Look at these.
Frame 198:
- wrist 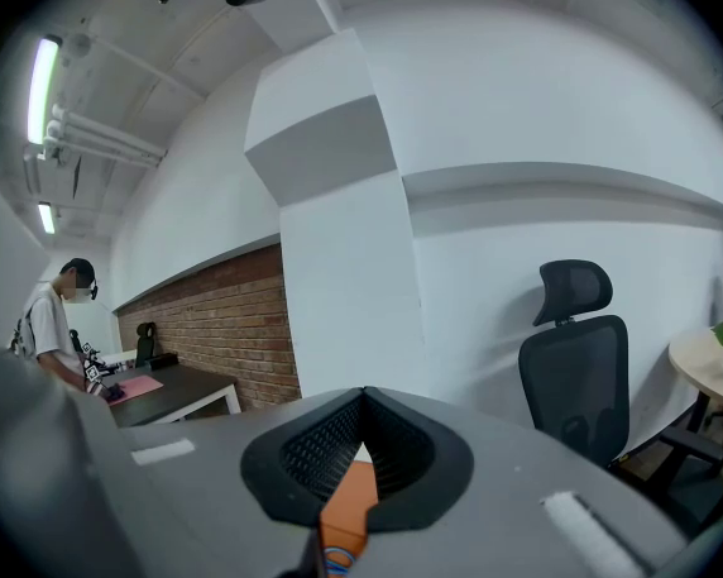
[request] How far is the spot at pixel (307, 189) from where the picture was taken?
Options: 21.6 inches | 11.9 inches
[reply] 21.6 inches
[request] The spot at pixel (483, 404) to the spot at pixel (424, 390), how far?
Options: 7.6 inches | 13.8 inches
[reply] 13.8 inches
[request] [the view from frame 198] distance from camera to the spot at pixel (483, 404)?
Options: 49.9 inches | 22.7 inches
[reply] 22.7 inches
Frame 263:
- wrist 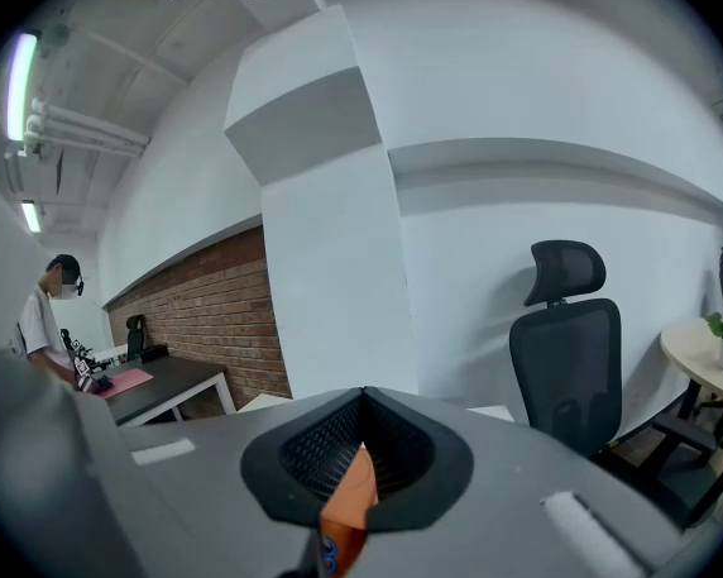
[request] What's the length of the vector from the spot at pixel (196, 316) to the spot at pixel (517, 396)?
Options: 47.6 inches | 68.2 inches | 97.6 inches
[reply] 68.2 inches
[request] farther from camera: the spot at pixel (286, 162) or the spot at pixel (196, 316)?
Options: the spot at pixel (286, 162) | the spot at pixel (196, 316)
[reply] the spot at pixel (196, 316)
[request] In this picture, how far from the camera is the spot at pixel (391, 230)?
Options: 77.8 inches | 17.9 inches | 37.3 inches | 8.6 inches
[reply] 17.9 inches
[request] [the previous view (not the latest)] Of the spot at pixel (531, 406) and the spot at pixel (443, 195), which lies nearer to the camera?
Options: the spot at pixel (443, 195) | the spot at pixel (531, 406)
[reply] the spot at pixel (531, 406)
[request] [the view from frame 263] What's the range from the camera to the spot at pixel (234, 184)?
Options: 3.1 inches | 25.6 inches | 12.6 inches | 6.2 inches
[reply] 25.6 inches
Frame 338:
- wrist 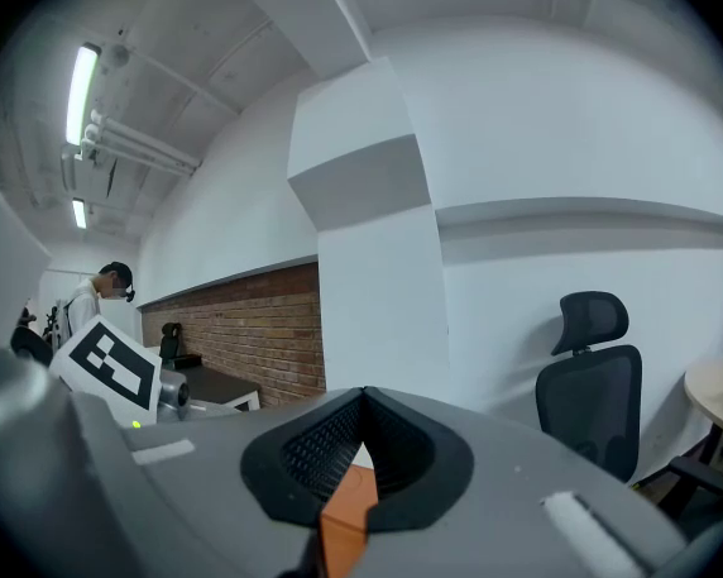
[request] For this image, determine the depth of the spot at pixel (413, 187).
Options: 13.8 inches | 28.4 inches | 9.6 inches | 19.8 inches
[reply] 19.8 inches
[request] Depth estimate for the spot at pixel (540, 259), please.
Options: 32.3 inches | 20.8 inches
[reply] 20.8 inches
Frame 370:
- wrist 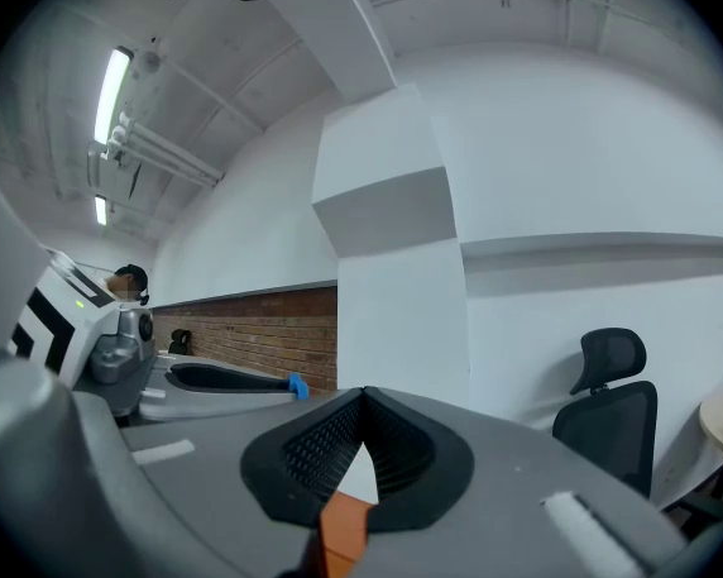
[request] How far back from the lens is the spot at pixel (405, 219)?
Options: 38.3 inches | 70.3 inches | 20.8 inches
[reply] 20.8 inches
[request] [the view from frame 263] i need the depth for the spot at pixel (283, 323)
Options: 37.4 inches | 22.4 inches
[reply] 22.4 inches
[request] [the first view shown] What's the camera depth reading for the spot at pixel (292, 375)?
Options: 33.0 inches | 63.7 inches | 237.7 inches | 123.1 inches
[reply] 33.0 inches
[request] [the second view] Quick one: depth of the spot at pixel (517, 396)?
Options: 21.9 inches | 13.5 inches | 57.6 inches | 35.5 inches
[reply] 21.9 inches
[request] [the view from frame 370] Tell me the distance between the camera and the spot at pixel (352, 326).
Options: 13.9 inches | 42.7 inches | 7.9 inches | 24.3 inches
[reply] 24.3 inches
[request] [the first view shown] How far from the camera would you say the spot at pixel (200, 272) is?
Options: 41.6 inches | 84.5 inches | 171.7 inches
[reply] 41.6 inches
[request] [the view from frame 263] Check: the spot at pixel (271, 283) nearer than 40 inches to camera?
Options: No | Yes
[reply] Yes
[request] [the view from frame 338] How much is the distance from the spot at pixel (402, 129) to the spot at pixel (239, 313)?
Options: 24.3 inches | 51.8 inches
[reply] 51.8 inches
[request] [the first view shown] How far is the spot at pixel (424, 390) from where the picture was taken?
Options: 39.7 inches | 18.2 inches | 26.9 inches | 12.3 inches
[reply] 18.2 inches
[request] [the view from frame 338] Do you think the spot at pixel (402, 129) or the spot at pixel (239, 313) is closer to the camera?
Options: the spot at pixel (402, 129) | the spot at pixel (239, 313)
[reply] the spot at pixel (402, 129)
